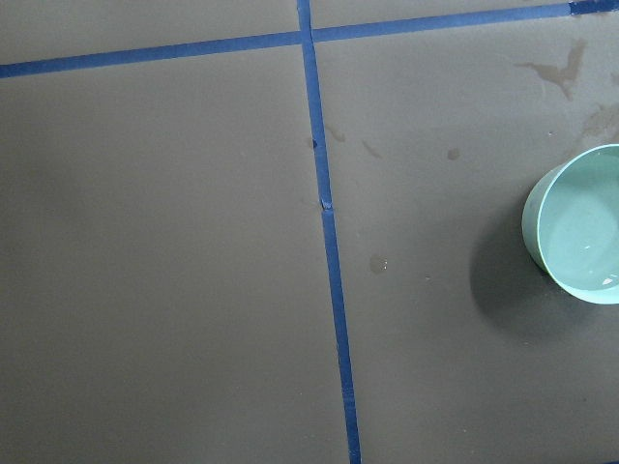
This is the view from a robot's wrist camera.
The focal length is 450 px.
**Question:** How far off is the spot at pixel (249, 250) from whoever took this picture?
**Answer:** 361 millimetres

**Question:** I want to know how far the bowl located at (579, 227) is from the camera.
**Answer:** 365 millimetres

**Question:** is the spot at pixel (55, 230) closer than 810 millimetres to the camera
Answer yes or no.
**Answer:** Yes

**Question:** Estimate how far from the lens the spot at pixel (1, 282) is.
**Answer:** 353 millimetres

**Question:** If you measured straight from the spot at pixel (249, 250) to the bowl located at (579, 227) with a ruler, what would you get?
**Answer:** 269 millimetres

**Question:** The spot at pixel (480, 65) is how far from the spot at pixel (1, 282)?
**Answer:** 415 millimetres

